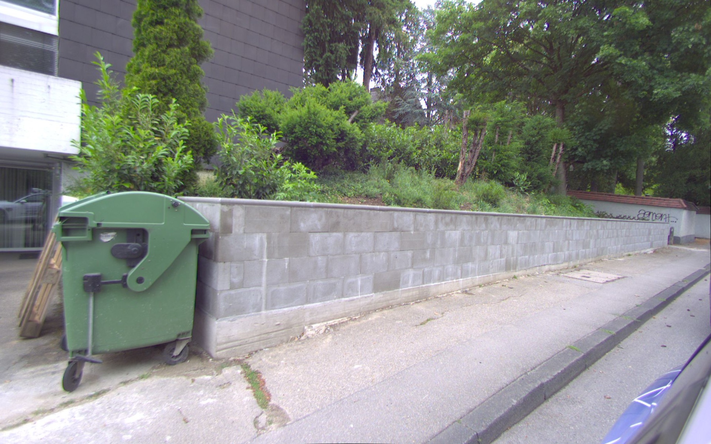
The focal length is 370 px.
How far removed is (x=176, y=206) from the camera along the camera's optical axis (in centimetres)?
353

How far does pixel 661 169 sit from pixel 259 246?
25991 mm

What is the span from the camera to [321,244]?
4.04 m

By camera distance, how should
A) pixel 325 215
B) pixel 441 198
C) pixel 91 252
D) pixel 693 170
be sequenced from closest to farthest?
pixel 91 252 → pixel 325 215 → pixel 441 198 → pixel 693 170

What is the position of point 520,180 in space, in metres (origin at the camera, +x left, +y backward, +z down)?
(-6.01, -12.98, -1.28)

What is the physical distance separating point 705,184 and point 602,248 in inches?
552

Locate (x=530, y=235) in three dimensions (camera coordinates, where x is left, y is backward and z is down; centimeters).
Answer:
(-365, -746, 35)

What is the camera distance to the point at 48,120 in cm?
666

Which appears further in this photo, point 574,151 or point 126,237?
point 574,151

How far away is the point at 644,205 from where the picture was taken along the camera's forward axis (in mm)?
19606

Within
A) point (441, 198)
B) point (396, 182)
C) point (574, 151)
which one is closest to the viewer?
point (441, 198)

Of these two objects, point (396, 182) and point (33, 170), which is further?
point (33, 170)

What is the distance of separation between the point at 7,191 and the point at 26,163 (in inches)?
29.2

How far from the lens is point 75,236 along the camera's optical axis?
102 inches

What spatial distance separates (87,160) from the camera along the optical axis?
399 cm

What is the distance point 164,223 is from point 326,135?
3.75 meters

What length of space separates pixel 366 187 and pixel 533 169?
8.64 metres

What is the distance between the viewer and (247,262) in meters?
3.46

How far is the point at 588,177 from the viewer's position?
2225cm

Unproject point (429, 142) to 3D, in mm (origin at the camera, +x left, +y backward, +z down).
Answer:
(-2420, -11254, -2215)

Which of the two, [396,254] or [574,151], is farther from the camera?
[574,151]

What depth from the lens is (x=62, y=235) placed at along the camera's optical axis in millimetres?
2510

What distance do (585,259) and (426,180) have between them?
189 inches
